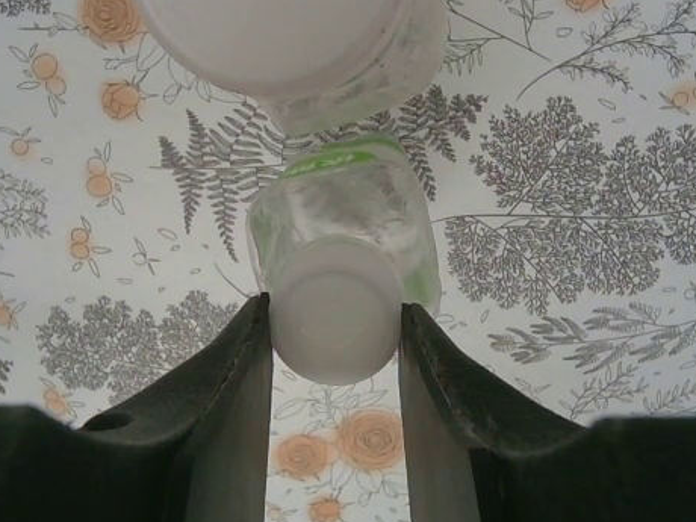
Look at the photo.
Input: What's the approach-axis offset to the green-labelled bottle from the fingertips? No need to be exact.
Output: approx. 37 mm
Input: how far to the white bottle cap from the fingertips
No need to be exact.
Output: approx. 8 mm
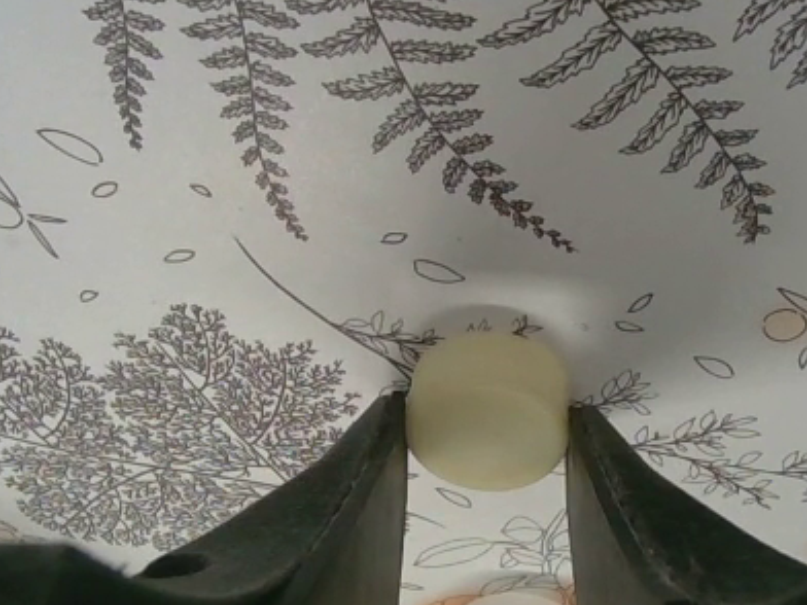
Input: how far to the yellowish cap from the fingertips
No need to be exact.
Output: approx. 14 mm
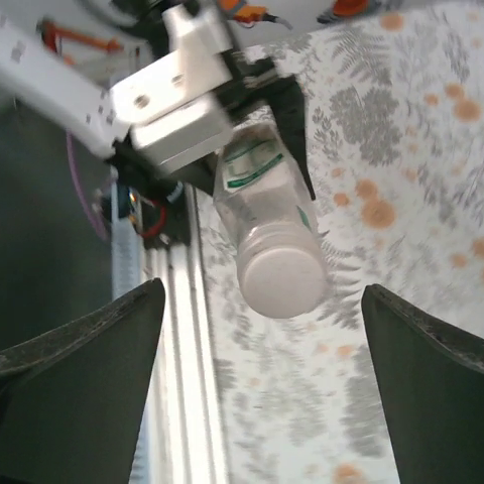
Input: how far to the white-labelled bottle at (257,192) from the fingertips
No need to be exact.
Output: approx. 90 mm
